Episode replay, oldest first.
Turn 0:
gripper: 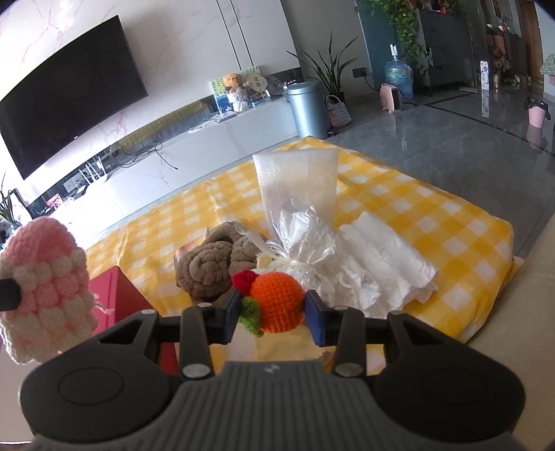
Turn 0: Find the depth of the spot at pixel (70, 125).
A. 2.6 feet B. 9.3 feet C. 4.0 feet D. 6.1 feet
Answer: C
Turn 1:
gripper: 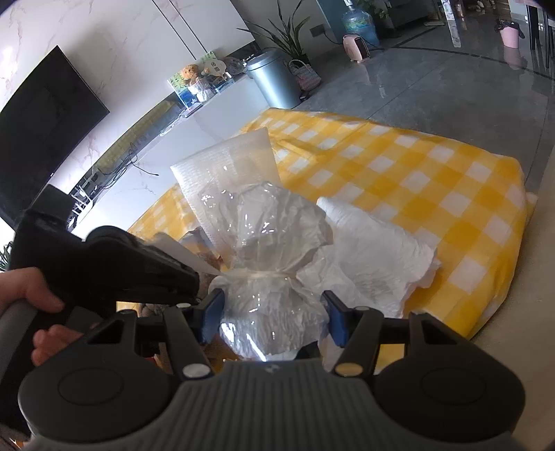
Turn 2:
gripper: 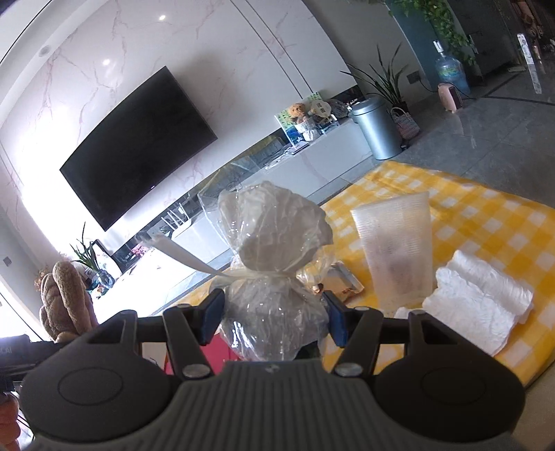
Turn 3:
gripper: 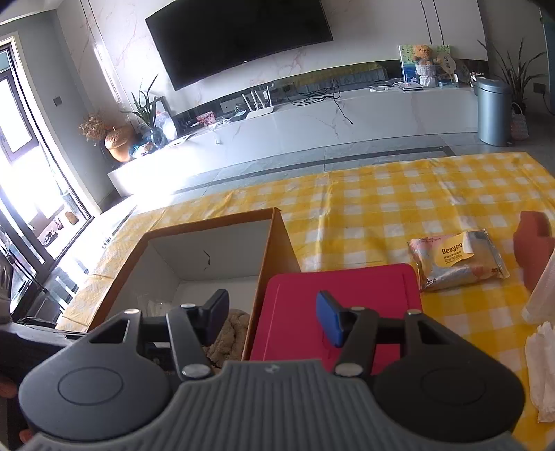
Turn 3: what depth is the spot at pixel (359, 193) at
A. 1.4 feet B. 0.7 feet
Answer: A
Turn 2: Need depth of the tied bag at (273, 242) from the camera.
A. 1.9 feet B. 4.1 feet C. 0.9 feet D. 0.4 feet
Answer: D
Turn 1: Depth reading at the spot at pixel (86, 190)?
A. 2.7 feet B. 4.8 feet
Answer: B
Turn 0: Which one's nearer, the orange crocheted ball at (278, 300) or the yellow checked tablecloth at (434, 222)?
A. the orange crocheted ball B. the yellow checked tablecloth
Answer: A
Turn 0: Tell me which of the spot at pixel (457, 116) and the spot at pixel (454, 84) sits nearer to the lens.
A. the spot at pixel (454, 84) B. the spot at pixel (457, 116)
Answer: B
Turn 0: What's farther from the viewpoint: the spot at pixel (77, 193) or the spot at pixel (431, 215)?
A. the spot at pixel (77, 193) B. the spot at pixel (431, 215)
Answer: A
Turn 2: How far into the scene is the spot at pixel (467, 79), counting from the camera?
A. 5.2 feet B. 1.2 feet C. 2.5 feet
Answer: A
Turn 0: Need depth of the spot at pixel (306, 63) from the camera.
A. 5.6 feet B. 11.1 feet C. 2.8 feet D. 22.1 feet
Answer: A
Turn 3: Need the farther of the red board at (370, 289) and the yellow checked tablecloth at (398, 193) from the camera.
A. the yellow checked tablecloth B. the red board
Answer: A
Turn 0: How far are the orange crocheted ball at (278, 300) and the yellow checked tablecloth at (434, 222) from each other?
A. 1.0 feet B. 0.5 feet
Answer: A
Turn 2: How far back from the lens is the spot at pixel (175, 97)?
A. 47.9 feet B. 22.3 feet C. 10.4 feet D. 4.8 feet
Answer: D
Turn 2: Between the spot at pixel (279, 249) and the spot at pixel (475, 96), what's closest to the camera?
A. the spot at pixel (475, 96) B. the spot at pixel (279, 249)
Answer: B
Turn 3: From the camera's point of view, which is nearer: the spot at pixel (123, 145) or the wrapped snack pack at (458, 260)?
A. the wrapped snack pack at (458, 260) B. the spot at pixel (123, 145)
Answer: A
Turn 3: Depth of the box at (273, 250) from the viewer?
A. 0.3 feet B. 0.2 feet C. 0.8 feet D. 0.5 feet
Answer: C
